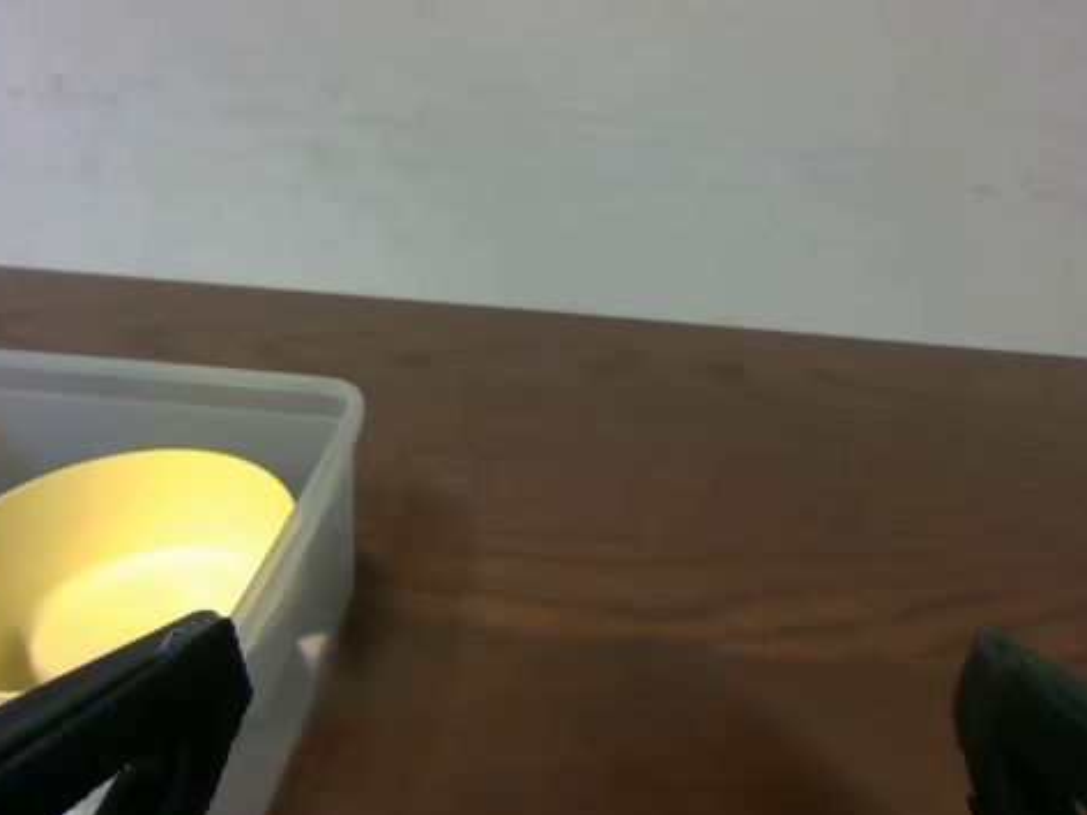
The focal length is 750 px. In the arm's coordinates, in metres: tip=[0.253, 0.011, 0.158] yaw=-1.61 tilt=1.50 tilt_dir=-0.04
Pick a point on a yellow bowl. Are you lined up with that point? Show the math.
Yellow bowl: at (123, 544)
Where the gripper would land, going straight down: below the image
Error right in the image: about -0.179 m
Error up in the image: about 0.161 m
Image right, in the arm's axes = (cos(yaw), sin(yaw)) = (cos(-1.61), sin(-1.61)) = (-0.039, -0.999)
Image up, in the arm's axes = (-sin(yaw), cos(yaw)) = (0.999, -0.039)
Move = error right * image right + error up * image up = -0.179 * (-0.039, -0.999) + 0.161 * (0.999, -0.039) = (0.168, 0.173) m
New position = tip + move = (0.253, 0.011) + (0.168, 0.173) = (0.421, 0.184) m
Length of the move = sqrt(0.168^2 + 0.173^2) = 0.241 m
Lined up (within 0.02 m)? 0.241 >= 0.02, so no
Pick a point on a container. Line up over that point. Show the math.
Container: at (47, 410)
Where the gripper would land, going straight down: below the image
Error right in the image: about -0.217 m
Error up in the image: about 0.192 m
Image right, in the arm's axes = (cos(yaw), sin(yaw)) = (cos(-1.61), sin(-1.61)) = (-0.039, -0.999)
Image up, in the arm's axes = (-sin(yaw), cos(yaw)) = (0.999, -0.039)
Move = error right * image right + error up * image up = -0.217 * (-0.039, -0.999) + 0.192 * (0.999, -0.039) = (0.200, 0.209) m
New position = tip + move = (0.253, 0.011) + (0.200, 0.209) = (0.453, 0.220) m
Length of the move = sqrt(0.200^2 + 0.209^2) = 0.289 m
Lined up before the move (within 0.02 m)? 0.289 >= 0.02, so no
